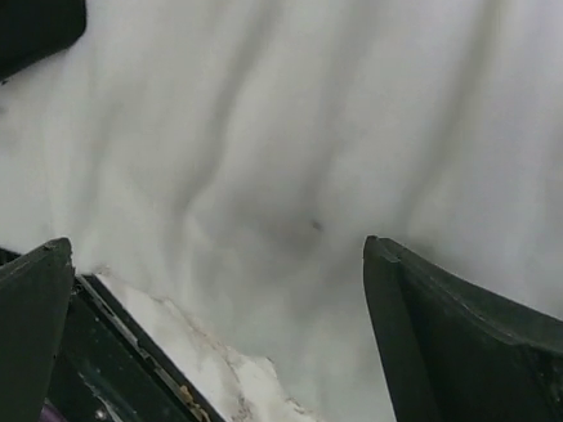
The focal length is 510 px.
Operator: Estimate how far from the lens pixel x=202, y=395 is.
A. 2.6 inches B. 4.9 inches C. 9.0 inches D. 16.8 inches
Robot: D
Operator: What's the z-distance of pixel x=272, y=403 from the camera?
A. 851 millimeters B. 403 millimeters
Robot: B
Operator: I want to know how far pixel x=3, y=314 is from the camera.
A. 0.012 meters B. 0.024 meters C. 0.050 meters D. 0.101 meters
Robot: D
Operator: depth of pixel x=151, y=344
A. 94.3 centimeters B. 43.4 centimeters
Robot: B
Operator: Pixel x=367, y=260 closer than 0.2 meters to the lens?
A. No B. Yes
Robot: B
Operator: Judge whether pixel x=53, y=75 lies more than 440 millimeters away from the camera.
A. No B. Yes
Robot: A
